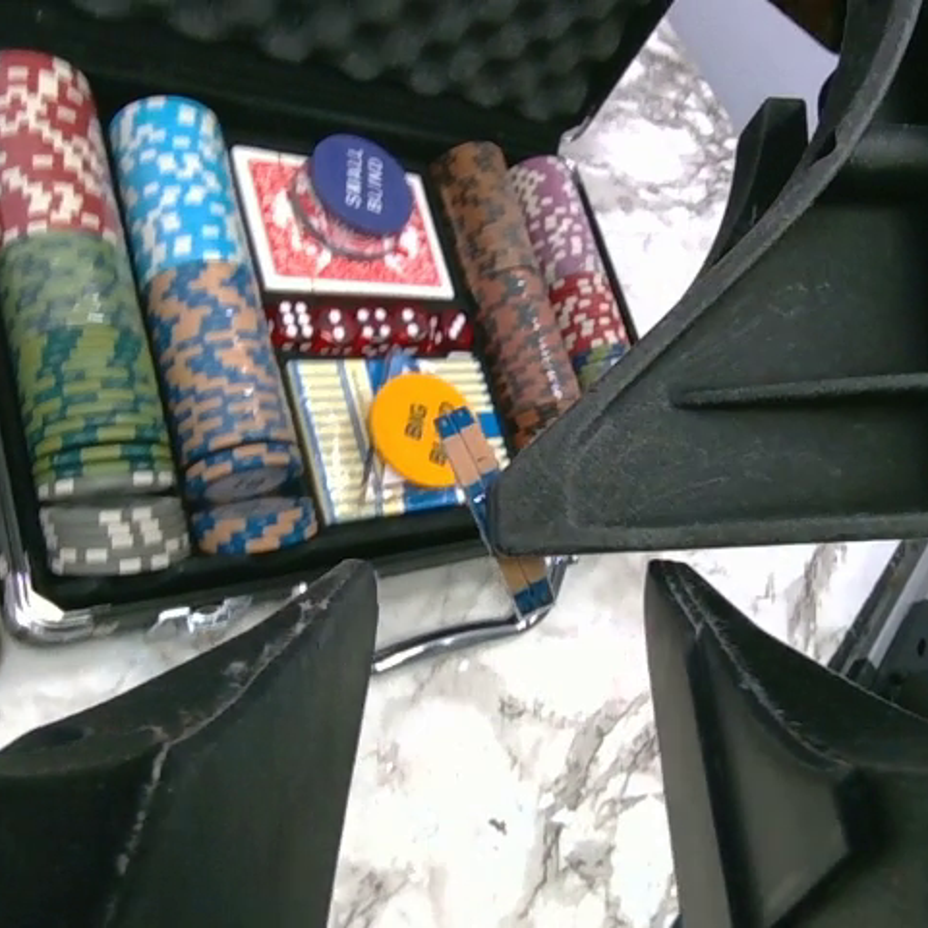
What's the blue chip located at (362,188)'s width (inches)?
1.8in

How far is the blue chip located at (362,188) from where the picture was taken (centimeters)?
36.1cm

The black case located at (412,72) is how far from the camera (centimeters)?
38.7cm

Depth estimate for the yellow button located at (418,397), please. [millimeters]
335mm

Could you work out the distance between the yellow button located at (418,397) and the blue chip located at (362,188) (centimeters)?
10.1cm

